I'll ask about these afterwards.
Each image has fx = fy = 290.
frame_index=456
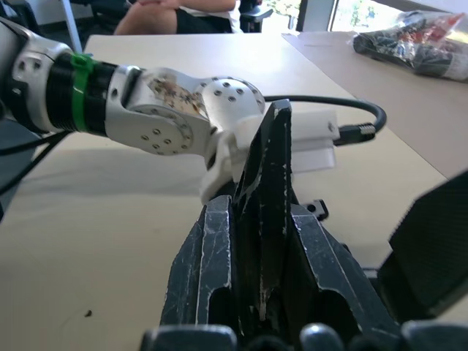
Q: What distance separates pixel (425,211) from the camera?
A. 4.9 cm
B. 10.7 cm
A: B
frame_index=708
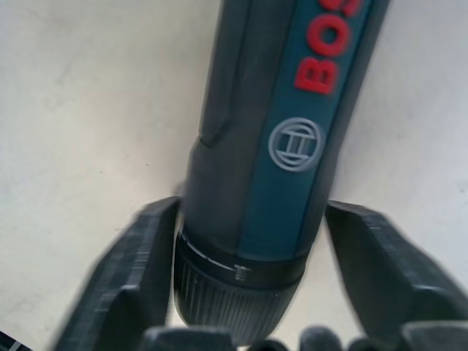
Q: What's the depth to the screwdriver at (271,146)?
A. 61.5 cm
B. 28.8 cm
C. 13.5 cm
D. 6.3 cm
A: D
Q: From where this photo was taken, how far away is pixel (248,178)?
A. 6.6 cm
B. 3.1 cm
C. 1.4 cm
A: A
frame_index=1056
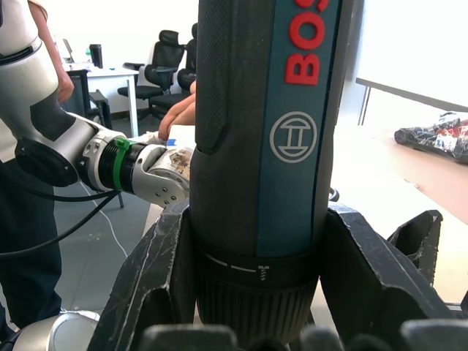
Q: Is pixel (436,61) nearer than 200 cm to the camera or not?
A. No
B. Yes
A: B
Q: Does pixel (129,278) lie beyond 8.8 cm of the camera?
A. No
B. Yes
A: A
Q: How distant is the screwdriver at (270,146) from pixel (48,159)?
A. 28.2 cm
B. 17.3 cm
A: A
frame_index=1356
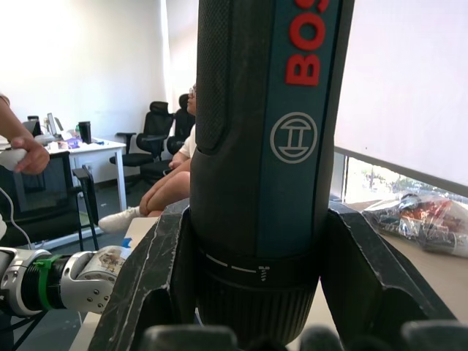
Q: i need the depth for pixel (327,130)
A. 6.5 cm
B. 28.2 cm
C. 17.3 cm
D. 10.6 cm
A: A
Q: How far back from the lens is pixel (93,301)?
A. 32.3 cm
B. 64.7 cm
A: A
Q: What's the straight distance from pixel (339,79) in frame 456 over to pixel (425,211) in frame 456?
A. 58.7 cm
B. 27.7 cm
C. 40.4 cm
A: C
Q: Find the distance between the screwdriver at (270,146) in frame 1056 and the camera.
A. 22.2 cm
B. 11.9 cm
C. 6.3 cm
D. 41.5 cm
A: C
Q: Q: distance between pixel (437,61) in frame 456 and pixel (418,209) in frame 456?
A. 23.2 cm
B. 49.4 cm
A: B
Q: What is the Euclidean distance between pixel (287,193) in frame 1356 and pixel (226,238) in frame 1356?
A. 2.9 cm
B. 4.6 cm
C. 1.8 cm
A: C
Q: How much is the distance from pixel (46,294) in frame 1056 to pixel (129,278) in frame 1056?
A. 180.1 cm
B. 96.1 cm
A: B
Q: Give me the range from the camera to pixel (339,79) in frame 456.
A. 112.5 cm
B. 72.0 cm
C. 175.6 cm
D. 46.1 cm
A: D
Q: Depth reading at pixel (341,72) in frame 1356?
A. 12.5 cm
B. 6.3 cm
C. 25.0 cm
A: B
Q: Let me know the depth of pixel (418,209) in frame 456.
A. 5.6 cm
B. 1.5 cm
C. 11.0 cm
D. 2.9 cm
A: C
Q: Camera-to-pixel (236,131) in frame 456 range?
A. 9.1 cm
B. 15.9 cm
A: B
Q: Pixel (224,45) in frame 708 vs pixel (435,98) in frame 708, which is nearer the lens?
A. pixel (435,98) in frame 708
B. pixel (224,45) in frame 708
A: B
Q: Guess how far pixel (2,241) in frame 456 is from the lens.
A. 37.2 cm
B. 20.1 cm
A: B
